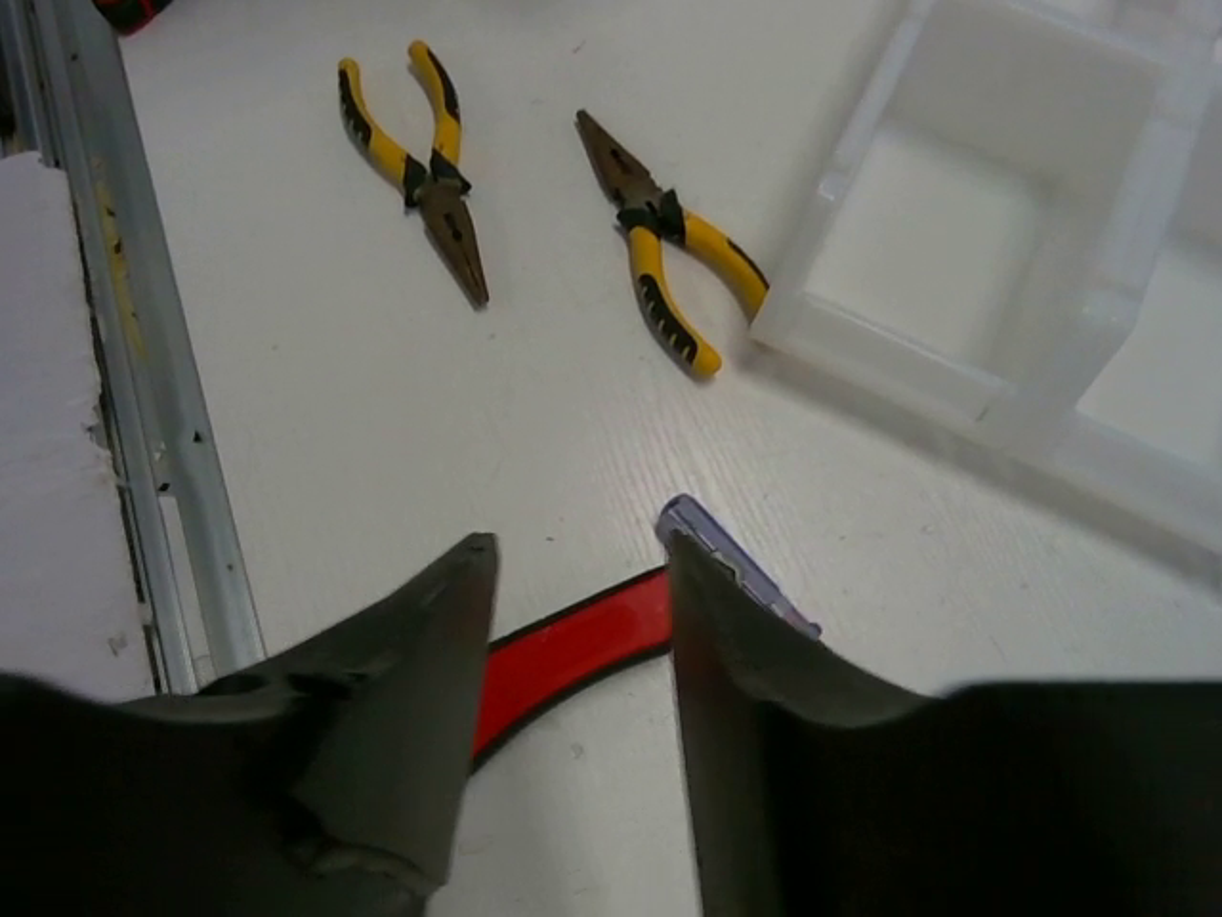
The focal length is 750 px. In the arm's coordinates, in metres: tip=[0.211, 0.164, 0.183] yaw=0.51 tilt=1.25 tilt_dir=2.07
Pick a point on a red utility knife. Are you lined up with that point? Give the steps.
Red utility knife: at (573, 660)
Spot straight below the gripper: (576, 648)
Offset right in the picture ≈ -0.001 m
Offset up in the picture ≈ -0.004 m
Picture right, in the arm's axes = (cos(yaw), sin(yaw)) = (cos(0.51), sin(0.51)) = (0.873, 0.488)
Picture up, in the arm's axes = (-sin(yaw), cos(yaw)) = (-0.488, 0.873)
Move = offset right × picture right + offset up × picture up = -0.001 × (0.873, 0.488) + (-0.004) × (-0.488, 0.873) = (0.001, -0.004) m
Goal = tip + move = (0.211, 0.164) + (0.001, -0.004) = (0.212, 0.160) m
Distance to move = √(0.001² + (-0.004)²) = 0.004 m
Lined up (within 0.02 m)? 0.004 < 0.02, so yes
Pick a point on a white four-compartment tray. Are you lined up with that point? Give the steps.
White four-compartment tray: at (896, 373)
Spot straight below the gripper: (576, 648)
Offset right in the picture ≈ 0.134 m
Offset up in the picture ≈ 0.116 m
Picture right, in the arm's axes = (cos(yaw), sin(yaw)) = (cos(0.51), sin(0.51)) = (0.873, 0.488)
Picture up, in the arm's axes = (-sin(yaw), cos(yaw)) = (-0.488, 0.873)
Move = offset right × picture right + offset up × picture up = 0.134 × (0.873, 0.488) + 0.116 × (-0.488, 0.873) = (0.060, 0.167) m
Goal = tip + move = (0.211, 0.164) + (0.060, 0.167) = (0.271, 0.331) m
Distance to move = √(0.060² + 0.167²) = 0.177 m
Lined up (within 0.02 m)? 0.177 ≥ 0.02, so no
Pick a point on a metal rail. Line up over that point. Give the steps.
Metal rail: at (136, 346)
Spot straight below the gripper: (576, 648)
Offset right in the picture ≈ -0.215 m
Offset up in the picture ≈ 0.141 m
Picture right, in the arm's axes = (cos(yaw), sin(yaw)) = (cos(0.51), sin(0.51)) = (0.873, 0.488)
Picture up, in the arm's axes = (-sin(yaw), cos(yaw)) = (-0.488, 0.873)
Move = offset right × picture right + offset up × picture up = -0.215 × (0.873, 0.488) + 0.141 × (-0.488, 0.873) = (-0.257, 0.018) m
Goal = tip + move = (0.211, 0.164) + (-0.257, 0.018) = (-0.046, 0.182) m
Distance to move = √((-0.257)² + 0.018²) = 0.258 m
Already lined up (within 0.02 m)? 0.258 ≥ 0.02, so no
